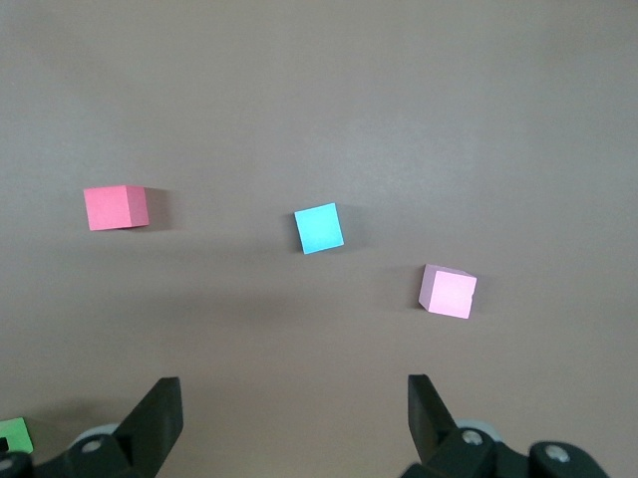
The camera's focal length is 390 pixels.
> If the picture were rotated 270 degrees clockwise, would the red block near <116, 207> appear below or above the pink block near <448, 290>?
Below
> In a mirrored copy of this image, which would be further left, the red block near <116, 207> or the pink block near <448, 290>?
The pink block
